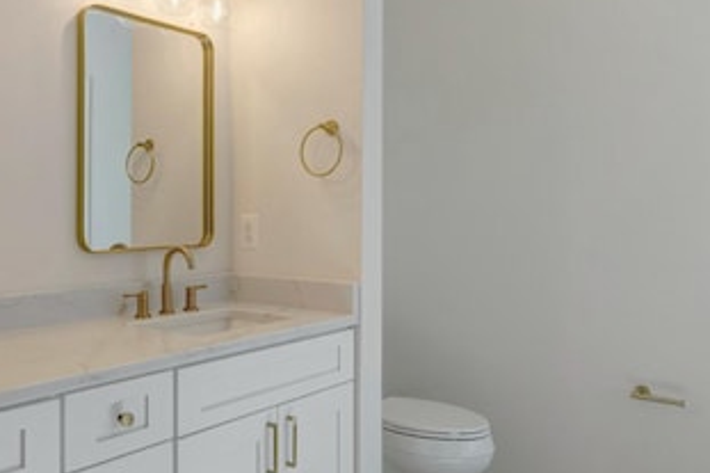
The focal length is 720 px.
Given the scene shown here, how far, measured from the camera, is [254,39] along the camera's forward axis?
98.0 inches

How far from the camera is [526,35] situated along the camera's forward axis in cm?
295

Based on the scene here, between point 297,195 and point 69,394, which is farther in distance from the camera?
point 297,195

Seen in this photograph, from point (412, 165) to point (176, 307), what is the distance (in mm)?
1317

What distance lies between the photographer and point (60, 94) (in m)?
1.94

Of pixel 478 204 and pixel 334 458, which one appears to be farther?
pixel 478 204

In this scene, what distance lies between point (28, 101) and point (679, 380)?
2343 mm

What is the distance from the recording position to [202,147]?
7.96 feet

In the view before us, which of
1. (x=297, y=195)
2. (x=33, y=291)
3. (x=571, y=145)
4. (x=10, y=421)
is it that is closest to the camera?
(x=10, y=421)

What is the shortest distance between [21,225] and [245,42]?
1058 millimetres

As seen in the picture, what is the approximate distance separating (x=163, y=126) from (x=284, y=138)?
0.41 meters

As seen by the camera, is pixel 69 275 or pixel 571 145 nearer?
pixel 69 275

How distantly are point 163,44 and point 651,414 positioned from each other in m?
2.14

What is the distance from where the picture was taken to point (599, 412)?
286 cm

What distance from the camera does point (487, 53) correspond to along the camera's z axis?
302 cm

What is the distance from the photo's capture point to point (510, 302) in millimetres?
3007

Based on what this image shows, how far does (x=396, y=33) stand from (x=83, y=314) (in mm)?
1897

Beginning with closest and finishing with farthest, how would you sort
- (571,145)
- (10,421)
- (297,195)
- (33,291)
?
(10,421)
(33,291)
(297,195)
(571,145)

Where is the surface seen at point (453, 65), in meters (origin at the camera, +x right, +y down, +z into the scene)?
(0.39, -0.71, 3.10)

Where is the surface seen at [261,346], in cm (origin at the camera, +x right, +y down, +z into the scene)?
(-25, 29, 188)

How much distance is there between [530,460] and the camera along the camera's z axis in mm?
2995

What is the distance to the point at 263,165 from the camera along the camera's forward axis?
2.48m

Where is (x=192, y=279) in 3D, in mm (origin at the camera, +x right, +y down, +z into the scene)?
(-551, 146, 2388)
